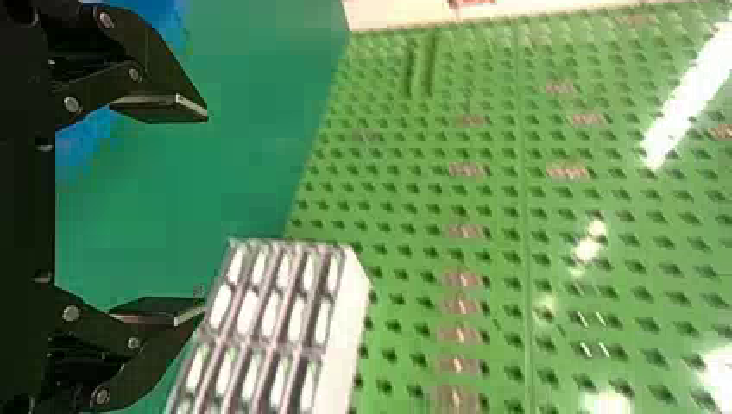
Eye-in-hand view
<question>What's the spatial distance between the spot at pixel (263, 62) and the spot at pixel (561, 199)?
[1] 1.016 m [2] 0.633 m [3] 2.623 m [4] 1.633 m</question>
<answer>2</answer>
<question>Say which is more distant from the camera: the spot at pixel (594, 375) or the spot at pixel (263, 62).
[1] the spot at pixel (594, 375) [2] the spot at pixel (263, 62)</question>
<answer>2</answer>
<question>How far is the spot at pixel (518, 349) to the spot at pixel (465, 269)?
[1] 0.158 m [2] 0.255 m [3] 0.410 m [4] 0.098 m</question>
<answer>1</answer>
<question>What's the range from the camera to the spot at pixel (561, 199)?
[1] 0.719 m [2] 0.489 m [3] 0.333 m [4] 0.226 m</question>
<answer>1</answer>
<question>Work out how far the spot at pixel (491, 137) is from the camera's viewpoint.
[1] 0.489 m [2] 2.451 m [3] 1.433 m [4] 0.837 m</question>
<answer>4</answer>
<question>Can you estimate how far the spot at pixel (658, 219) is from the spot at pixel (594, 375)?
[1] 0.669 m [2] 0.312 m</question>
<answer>2</answer>
